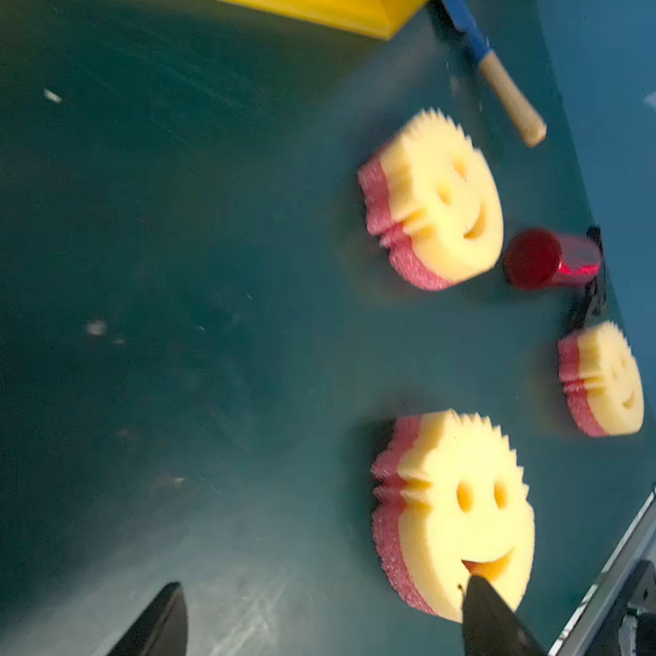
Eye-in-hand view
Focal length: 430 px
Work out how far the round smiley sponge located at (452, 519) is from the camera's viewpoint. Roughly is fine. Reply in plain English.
By my estimate, the round smiley sponge located at (452, 519) is 0.21 meters from the camera.

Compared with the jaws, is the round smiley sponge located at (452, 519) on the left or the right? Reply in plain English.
To grasp the round smiley sponge located at (452, 519), the jaws have to slide right.

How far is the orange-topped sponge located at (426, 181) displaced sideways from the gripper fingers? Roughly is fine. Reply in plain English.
The horizontal offset in the image from the tool tip to the orange-topped sponge located at (426, 181) is 0.06 meters right.

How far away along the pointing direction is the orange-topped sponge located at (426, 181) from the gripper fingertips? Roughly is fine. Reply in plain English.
Looking down the gripper's axis, the fingertips are behind the orange-topped sponge located at (426, 181) by 0.20 meters.

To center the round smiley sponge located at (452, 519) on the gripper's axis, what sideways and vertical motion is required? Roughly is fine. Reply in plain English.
The alignment correction needed for the round smiley sponge located at (452, 519) in the end effector's frame is 0.07 meters right and 0.08 meters down.

